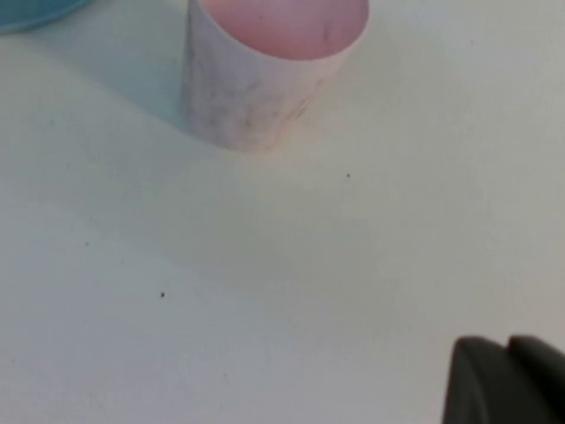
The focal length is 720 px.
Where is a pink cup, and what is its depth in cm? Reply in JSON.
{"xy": [278, 16], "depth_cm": 35.3}
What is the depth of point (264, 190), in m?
0.355
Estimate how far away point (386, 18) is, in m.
0.432
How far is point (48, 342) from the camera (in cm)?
29.7
